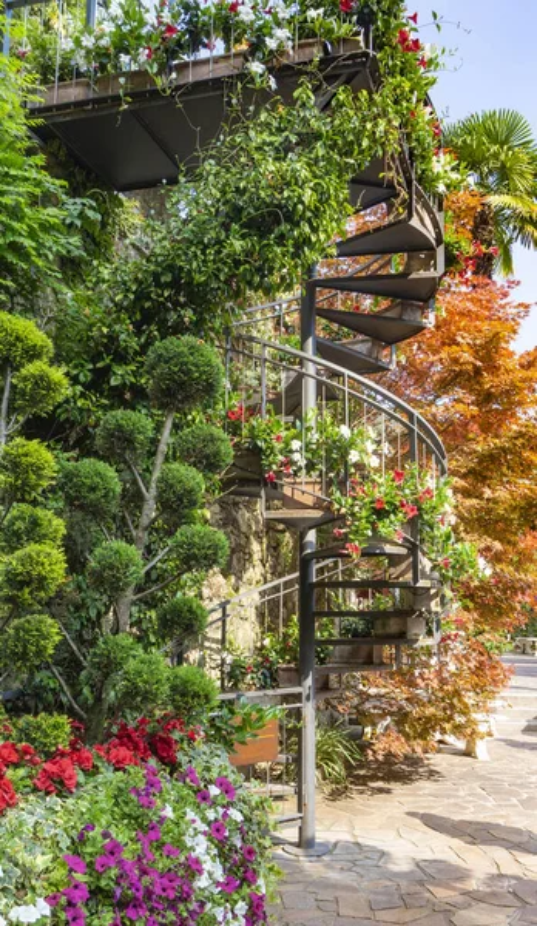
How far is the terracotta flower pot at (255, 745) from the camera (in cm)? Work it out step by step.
Edge pixels: (230, 761), (279, 726)
Physical size ≈ 35.7 cm
Size in pixels = √((279 - 230)² + (761 - 726)²) = 60 px
Focal length ≈ 880 px
Depth = focal length × physical size / size in pixels = 880 × 35.7 / 60 = 523.6 cm
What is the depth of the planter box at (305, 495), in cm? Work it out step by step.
Edge pixels: (283, 496), (324, 496)
Physical size ≈ 24.2 cm
Size in pixels = 324 - 283 = 41 px
Depth = focal length × physical size / size in pixels = 880 × 24.2 / 41 = 519.4 cm
